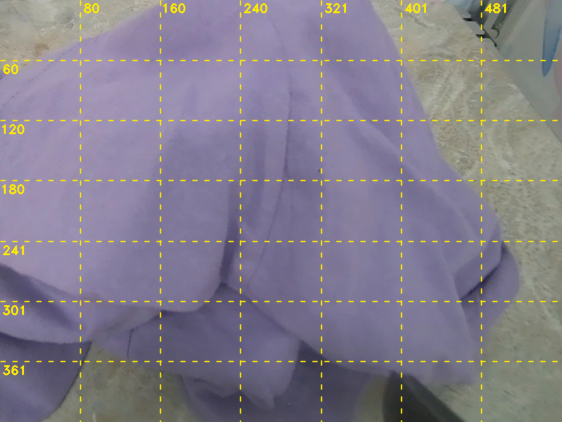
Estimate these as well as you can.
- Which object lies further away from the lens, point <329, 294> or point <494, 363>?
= point <494, 363>
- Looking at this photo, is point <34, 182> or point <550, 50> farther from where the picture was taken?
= point <550, 50>
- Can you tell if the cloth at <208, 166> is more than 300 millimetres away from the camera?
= no
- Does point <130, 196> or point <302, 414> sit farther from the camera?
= point <302, 414>
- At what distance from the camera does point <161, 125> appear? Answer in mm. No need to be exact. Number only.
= 132
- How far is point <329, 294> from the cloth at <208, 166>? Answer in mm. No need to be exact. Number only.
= 58
